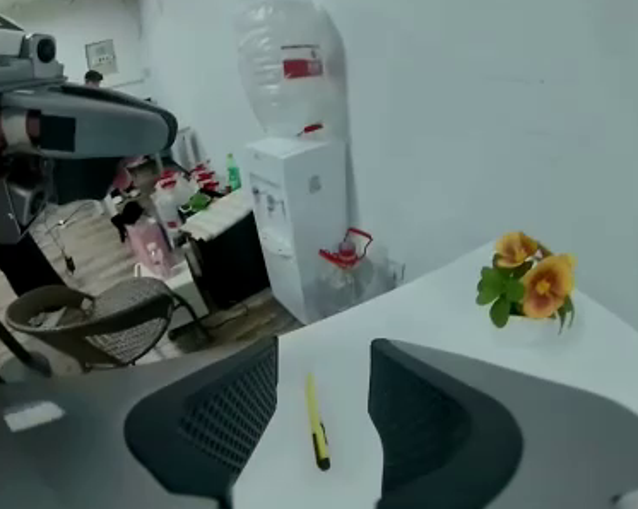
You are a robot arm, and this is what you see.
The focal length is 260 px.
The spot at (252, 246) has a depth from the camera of 128.7 cm.
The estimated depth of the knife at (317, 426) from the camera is 23.6 cm.
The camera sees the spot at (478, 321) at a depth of 32.0 cm.
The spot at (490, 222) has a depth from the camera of 61.2 cm.
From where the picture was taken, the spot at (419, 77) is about 55.9 cm away.
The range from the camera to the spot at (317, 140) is 82.6 cm.
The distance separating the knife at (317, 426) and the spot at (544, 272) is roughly 26.7 cm.
